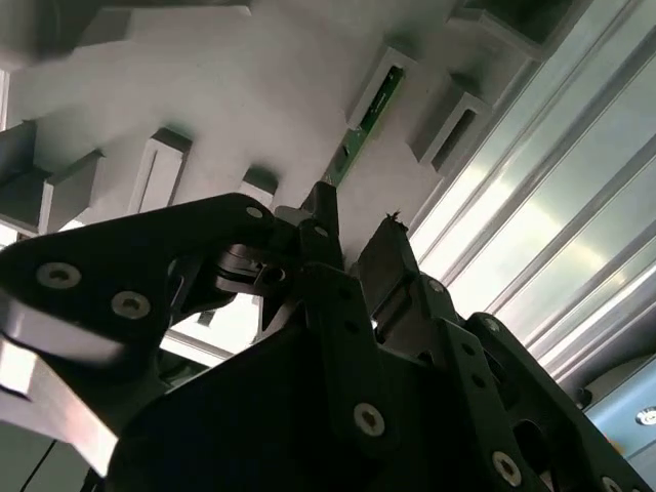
The distance between the lens and the surface at (209, 70) is 0.18 metres.
The distance between the lens and the surface at (17, 467) is 1.15 metres.
The distance between the lens and the surface at (232, 256) is 0.10 metres.
The distance between the lens and the surface at (644, 245) is 0.23 metres.
